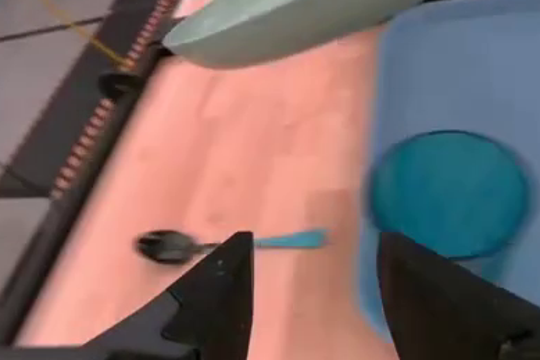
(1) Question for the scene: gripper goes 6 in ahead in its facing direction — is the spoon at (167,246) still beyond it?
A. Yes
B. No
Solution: A
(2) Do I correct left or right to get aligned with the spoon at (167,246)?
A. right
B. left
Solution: B
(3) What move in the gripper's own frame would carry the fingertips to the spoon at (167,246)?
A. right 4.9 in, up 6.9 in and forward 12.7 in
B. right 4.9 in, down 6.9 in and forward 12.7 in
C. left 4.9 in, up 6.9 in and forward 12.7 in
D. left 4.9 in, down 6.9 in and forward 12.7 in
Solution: D
